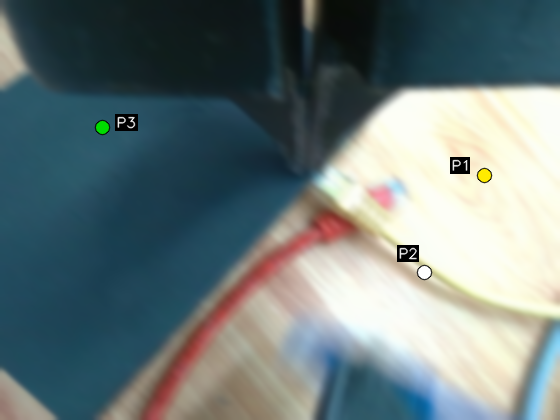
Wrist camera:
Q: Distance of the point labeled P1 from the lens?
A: Approx. 7.6 inches.
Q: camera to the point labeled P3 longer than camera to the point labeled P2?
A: No.
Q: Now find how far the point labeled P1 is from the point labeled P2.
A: Approx. 2.3 inches.
